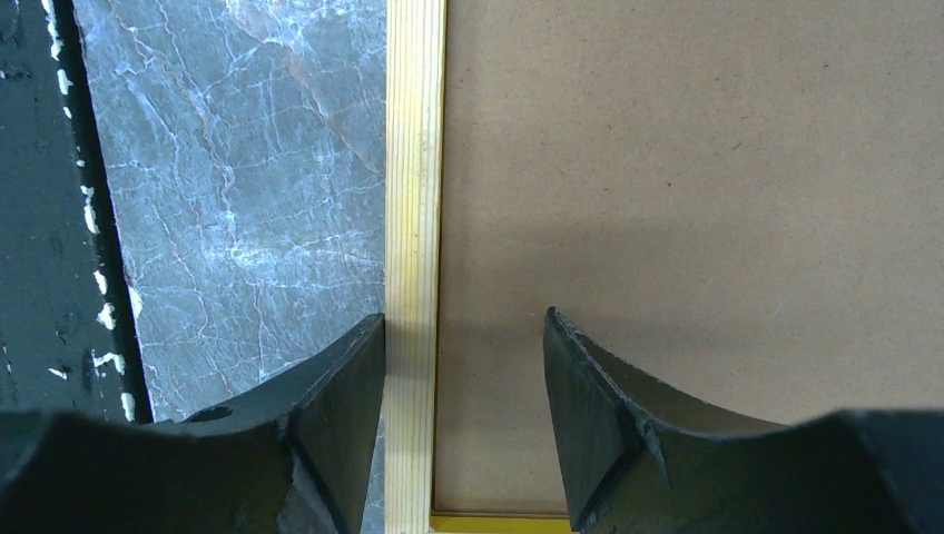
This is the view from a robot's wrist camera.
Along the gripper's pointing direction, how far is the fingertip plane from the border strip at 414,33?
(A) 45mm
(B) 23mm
A
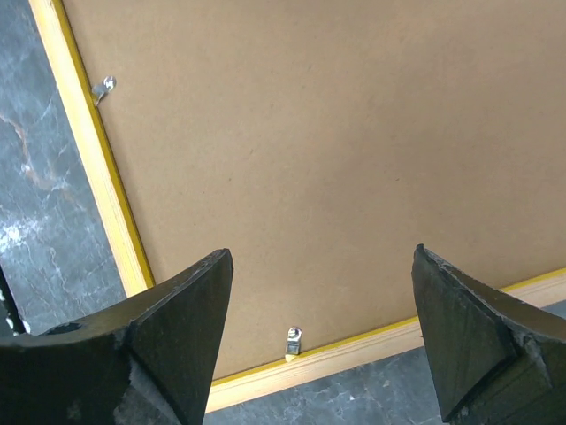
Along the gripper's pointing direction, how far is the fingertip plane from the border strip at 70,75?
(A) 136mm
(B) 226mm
A
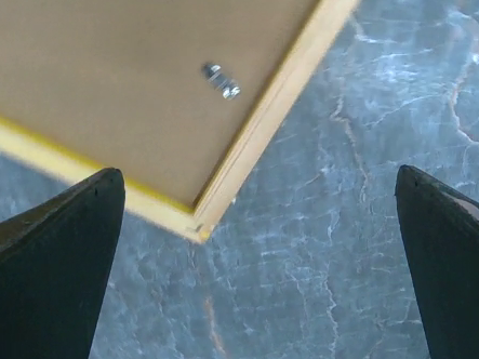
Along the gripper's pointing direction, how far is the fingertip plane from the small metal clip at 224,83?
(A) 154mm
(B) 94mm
B
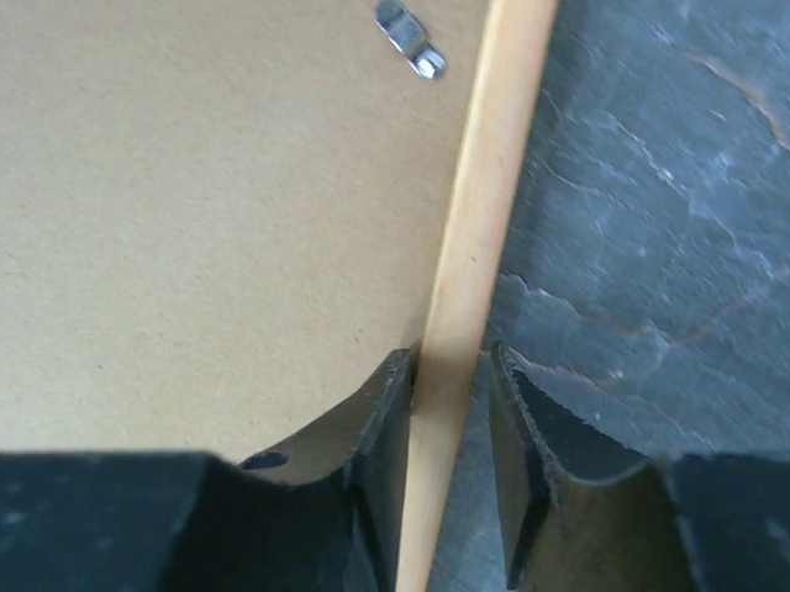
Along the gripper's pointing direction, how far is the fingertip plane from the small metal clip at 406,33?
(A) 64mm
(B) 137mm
A
